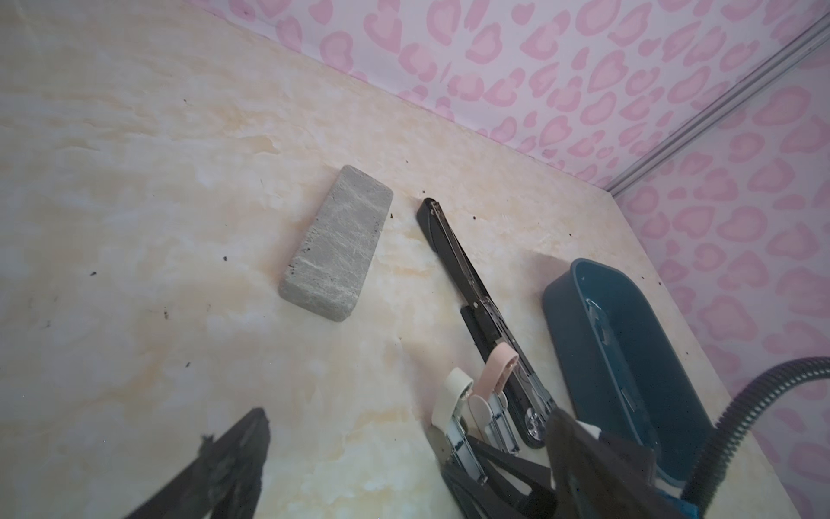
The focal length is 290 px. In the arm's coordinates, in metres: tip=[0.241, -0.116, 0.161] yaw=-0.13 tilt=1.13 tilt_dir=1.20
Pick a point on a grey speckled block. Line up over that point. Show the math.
Grey speckled block: at (327, 271)
Spot straight below the gripper: (302, 455)
Error right in the picture ≈ -0.009 m, ignoring height (the point only appears right of the landing spot because of the viewpoint)
Error up in the picture ≈ 0.125 m
Picture right, in the arm's axes = (cos(yaw), sin(yaw)) = (cos(-0.13), sin(-0.13)) = (0.992, -0.130)
Picture up, in the arm's axes = (-sin(yaw), cos(yaw)) = (0.130, 0.992)
Move = error right · picture right + error up · picture up = -0.009 · (0.992, -0.130) + 0.125 · (0.130, 0.992) = (0.007, 0.125) m
Goal = tip + move = (0.241, -0.116) + (0.007, 0.125) = (0.248, 0.009) m
Length of the move = √(0.007² + 0.125²) = 0.125 m
Lined up before moving (within 0.02 m)? 0.125 ≥ 0.02, so no
